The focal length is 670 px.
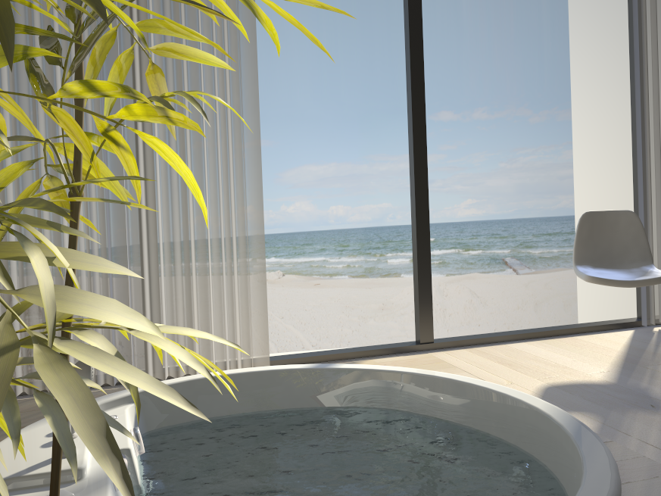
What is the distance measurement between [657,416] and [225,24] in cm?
230

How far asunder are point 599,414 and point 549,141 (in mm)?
12351

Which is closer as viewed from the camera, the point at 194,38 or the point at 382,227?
the point at 194,38

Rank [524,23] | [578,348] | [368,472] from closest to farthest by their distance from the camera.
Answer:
1. [368,472]
2. [578,348]
3. [524,23]

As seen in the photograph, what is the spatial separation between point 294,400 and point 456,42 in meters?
12.5

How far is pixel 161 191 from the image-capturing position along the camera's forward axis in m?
2.92

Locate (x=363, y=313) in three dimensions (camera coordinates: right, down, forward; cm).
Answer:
(67, 135, 1403)

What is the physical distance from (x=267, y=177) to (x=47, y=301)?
1329 centimetres

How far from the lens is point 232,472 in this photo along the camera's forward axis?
1.94 m

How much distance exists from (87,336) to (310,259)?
13307mm

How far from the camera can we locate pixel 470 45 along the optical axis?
45.1 feet

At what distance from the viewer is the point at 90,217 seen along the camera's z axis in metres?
2.77

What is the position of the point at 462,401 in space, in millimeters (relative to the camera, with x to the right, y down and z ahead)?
(438, 511, 2271)

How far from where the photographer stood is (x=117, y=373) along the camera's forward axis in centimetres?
35

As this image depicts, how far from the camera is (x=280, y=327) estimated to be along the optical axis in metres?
13.8

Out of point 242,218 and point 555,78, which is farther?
point 555,78

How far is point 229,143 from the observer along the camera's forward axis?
293 centimetres

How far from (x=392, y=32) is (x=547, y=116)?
12.0ft

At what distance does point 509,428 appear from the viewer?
210cm

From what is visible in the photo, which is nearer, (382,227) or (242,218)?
(242,218)

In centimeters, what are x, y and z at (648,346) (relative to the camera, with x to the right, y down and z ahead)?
(156, 48, 335)

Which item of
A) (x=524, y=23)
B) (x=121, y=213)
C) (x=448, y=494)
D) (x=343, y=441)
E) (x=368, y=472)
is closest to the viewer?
(x=448, y=494)

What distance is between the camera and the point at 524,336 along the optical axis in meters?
3.58
